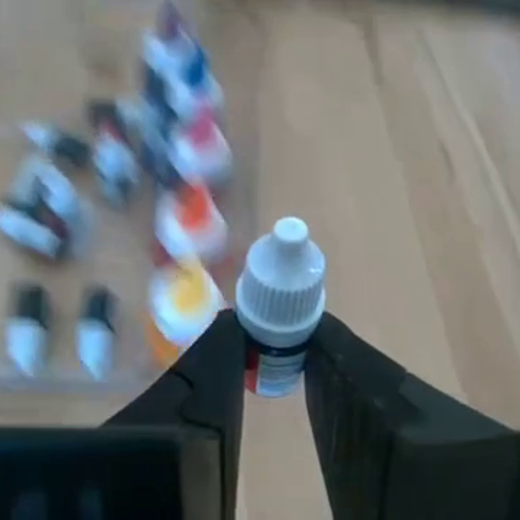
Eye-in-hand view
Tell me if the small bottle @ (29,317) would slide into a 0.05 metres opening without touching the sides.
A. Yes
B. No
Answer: A
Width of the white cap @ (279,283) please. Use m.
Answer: 0.016 metres
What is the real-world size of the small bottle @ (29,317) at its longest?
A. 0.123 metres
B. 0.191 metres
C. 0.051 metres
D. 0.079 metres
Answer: C
